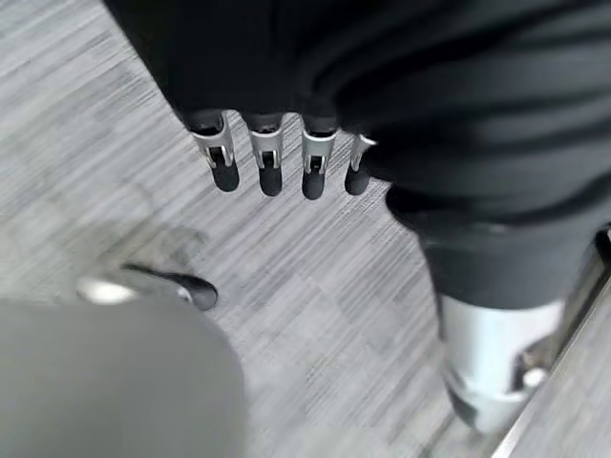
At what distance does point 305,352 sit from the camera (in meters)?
0.658

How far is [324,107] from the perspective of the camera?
0.239 feet

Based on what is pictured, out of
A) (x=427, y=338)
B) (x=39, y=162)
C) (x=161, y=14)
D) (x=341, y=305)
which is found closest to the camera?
(x=161, y=14)

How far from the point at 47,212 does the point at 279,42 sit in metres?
0.627

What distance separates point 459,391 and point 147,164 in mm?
598

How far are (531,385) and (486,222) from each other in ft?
0.299

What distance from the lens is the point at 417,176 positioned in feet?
0.204

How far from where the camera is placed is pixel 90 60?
1.705ft

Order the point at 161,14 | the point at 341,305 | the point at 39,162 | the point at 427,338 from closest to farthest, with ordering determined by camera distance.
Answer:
the point at 161,14, the point at 39,162, the point at 341,305, the point at 427,338

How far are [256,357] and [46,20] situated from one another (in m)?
0.718

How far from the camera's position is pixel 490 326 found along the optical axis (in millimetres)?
97

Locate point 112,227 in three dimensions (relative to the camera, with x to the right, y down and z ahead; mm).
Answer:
(-358, -34, 535)

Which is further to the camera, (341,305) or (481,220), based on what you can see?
(341,305)

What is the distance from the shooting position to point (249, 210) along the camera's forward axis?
2.007 feet

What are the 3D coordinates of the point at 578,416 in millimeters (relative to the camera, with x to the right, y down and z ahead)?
(896, 574, 990)

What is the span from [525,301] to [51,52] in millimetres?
742

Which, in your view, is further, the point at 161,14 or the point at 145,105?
the point at 145,105

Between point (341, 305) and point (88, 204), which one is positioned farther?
point (341, 305)

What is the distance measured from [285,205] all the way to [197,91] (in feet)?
1.806

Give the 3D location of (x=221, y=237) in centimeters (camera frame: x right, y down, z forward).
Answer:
(-18.2, -1.9, 59.5)

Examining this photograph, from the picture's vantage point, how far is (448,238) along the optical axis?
0.232 feet

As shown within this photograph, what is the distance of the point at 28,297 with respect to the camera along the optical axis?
0.497 meters

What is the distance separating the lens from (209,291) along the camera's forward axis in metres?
0.579
